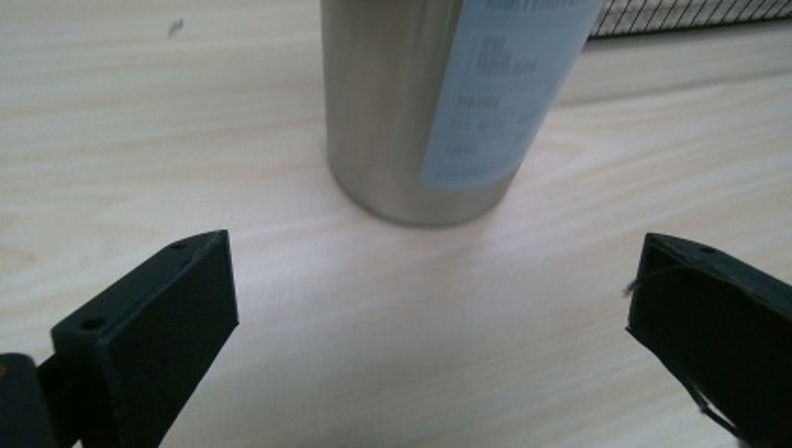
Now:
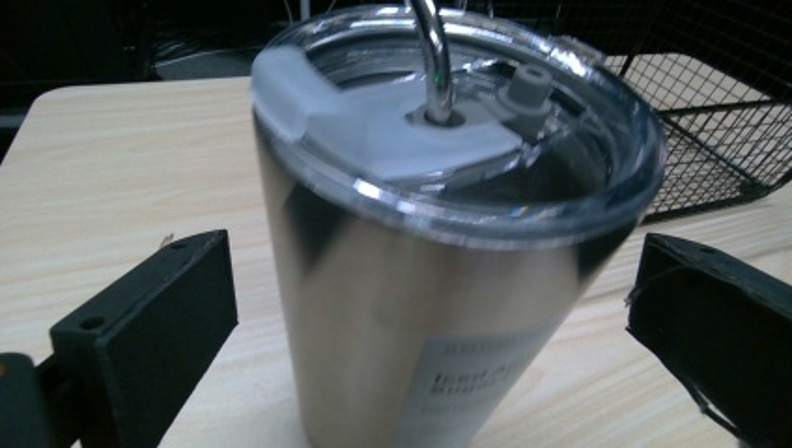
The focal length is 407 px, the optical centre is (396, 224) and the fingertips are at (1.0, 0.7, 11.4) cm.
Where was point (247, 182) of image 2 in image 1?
out of view
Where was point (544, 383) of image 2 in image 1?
[585, 156]
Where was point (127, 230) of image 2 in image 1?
[132, 14]
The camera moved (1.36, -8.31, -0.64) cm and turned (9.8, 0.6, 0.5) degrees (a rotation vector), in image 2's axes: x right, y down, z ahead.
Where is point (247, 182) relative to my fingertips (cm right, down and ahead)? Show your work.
Match in image 1: out of view, so can't triangulate
Estimated depth ≈ 29.8 cm
Right of the camera = (x − centre x) × depth / focal length = (247 − 396) × 29.8 / 407 = -10.9 cm
Down from the camera = (y − centre y) × depth / focal length = (182 − 224) × 29.8 / 407 = -3.1 cm
From the fingertips = (right, down, depth) − fingertips = (-10.9, -3.1, 29.8) − (1.0, 0.7, 11.4) = (-11.9, -3.8, 18.4) cm
Is that point where the fingertips would close? no
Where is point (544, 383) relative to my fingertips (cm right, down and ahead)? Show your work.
Match in image 1: (585, 156)
Lens distortion: small
Without the rotation = (585, 156) rotated by (-9.8, -0.6, -0.5) degrees = (577, 225)
Shift in y = 225 − 383 = -158 px
Pixels from centre = 225 − 224 = 1 px
Depth = (focal length × move down − pixels from centre × move ahead) / shift = (407 × (-8.31) − 1 × (-0.64)) / (-158) = (-3382.17 − (-0.64)) / (-158) = -3381.53 / (-158) = 21.4 cm
Right of the camera = (x − centre x) × depth / focal length = (544 − 396) × 21.4 / 407 = 7.8 cm
Down from the camera = (y − centre y) × depth / focal length = (383 − 224) × 21.4 / 407 = 8.4 cm
From the fingertips = (right, down, depth) − fingertips = (7.8, 8.4, 21.4) − (1.0, 0.7, 11.4) = (6.8, 7.7, 10.0) cm
Is that point where the fingertips would close? no
